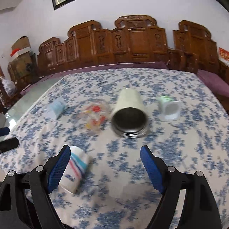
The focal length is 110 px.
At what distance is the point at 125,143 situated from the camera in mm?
257

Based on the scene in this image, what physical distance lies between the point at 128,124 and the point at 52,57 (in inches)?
71.88

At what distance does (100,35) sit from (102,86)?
108.7cm

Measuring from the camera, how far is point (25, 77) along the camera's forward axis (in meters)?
1.30

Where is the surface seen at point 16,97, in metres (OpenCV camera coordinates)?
(-1.661, -0.323, 1.264)

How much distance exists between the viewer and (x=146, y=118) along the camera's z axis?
0.24m

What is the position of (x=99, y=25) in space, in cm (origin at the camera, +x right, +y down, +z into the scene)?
(-16.2, -116.0, 105.8)

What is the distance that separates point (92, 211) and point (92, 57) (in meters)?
1.51

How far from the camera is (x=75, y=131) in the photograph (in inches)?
12.06

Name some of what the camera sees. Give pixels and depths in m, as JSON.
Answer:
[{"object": "white square-mouthed container", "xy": [170, 108], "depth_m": 0.277}]

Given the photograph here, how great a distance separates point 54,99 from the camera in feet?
1.63

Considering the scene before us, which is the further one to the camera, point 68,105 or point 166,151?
point 68,105

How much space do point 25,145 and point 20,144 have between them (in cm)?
2.9

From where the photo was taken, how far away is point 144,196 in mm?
156

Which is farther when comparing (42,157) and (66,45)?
(66,45)

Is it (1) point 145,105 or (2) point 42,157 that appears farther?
(1) point 145,105

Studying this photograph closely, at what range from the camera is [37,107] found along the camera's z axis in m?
0.48

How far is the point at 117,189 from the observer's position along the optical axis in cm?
17.4
